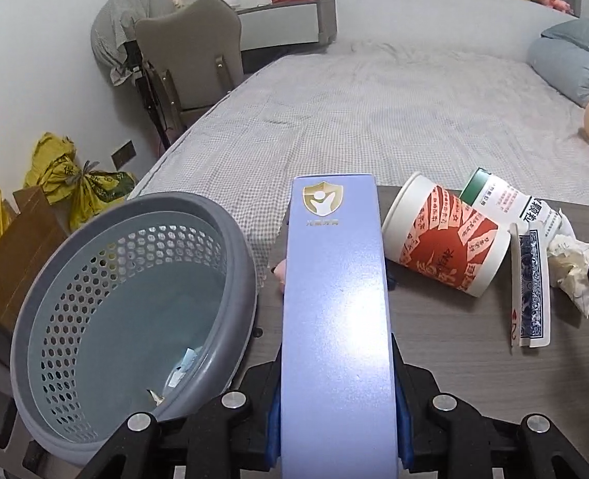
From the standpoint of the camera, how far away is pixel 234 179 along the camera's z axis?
54.9cm

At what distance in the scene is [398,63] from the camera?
104.7 centimetres

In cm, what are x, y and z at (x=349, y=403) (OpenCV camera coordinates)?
(1.4, 4.3, 7.5)

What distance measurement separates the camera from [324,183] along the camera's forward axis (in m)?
0.115

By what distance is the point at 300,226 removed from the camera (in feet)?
0.351

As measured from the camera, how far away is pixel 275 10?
1.093 meters

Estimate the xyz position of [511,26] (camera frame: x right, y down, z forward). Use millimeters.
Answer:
(1077, -1177, 1097)

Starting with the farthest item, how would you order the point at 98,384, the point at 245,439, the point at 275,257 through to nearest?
the point at 98,384 → the point at 275,257 → the point at 245,439

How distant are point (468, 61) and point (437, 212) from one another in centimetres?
139.6

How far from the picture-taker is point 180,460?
2.46 inches

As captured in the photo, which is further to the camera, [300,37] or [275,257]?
[300,37]

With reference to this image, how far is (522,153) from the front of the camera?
1.691ft

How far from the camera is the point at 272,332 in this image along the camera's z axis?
0.708 feet

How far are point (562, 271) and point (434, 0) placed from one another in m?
1.693

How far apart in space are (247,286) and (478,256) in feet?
0.502

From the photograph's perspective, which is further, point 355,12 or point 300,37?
point 355,12

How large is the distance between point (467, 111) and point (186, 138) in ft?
2.362

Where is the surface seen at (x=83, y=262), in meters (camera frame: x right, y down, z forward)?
(-0.248, 0.021, 0.309)

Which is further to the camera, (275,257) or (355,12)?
(355,12)

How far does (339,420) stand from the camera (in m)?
0.073

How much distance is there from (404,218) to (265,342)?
0.412 ft

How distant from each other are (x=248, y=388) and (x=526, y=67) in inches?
71.14

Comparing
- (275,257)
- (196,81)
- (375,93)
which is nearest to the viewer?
(275,257)
